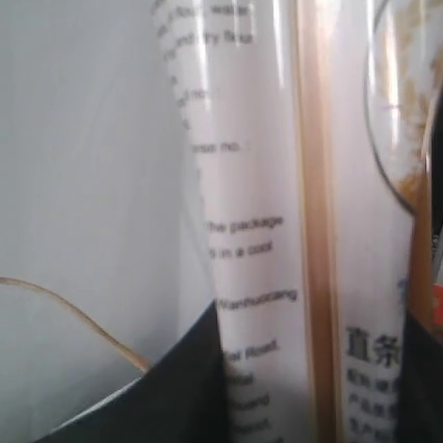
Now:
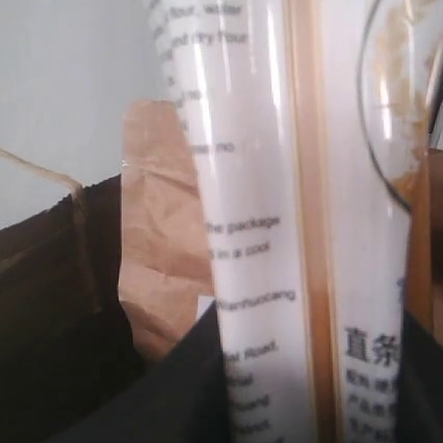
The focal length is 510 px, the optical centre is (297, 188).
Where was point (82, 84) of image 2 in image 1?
[105, 207]
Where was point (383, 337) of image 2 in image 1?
moved
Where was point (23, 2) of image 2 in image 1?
[61, 140]
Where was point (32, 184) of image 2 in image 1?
[48, 300]
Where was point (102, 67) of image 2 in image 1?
[124, 191]
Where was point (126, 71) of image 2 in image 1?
[146, 194]
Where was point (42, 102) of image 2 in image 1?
[66, 225]
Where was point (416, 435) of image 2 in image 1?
on the gripper
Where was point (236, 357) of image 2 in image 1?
moved
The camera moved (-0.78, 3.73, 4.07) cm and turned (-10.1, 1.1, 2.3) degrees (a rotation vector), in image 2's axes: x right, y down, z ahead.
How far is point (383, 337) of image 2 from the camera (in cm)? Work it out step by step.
Match in image 1: it moved, so can't triangulate
Estimated depth ≈ 8.0 cm
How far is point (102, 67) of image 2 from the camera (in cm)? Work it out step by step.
Match in image 1: (124, 191)
Lens distortion: small
Corrected for the turn = (124, 191) rotated by (10.1, -1.1, -2.3) degrees = (109, 107)
Disparity in y = 107 - 67 = 40 px
Pixels from centre = 107 - 188 = -81 px
Depth = (focal length * move down - pixels from centre * move ahead) / disparity = (510 * 3.73 - (-81) * 4.07) / 40 = (1902.3 - (-329.67)) / 40 = 2231.97 / 40 = 55.8 cm
